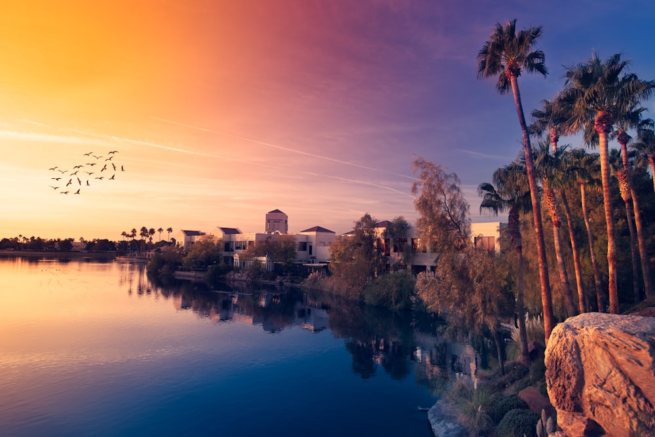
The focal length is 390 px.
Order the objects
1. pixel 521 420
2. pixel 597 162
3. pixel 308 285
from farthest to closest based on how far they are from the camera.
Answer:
pixel 308 285 → pixel 597 162 → pixel 521 420

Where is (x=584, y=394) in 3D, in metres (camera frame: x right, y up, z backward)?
(6.76, -4.63, -10.27)

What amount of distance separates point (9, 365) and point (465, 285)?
2828 centimetres

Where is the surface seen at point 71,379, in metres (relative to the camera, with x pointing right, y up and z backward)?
(-14.43, -9.09, -22.03)

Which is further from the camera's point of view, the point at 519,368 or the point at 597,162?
the point at 597,162

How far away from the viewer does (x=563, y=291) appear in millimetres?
19219

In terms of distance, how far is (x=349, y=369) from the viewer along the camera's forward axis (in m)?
25.3

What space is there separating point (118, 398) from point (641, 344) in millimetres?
21407

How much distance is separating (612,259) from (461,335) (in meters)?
12.9

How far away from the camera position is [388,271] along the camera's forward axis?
55.0 metres

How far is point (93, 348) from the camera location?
28.3 metres

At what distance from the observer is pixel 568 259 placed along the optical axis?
28.7 meters

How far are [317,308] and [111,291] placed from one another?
33.0 m

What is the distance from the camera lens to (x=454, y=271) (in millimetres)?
22047

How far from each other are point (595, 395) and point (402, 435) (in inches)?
337

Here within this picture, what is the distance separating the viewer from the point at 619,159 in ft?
103

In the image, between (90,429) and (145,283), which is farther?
(145,283)

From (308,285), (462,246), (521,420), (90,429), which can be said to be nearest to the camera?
(521,420)

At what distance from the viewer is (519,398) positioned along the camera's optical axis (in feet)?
50.9

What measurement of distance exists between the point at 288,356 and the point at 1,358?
18851mm

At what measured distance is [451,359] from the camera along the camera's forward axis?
1056 inches

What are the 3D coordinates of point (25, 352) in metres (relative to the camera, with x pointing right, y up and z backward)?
(-21.01, -9.31, -27.19)

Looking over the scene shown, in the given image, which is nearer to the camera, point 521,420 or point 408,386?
point 521,420
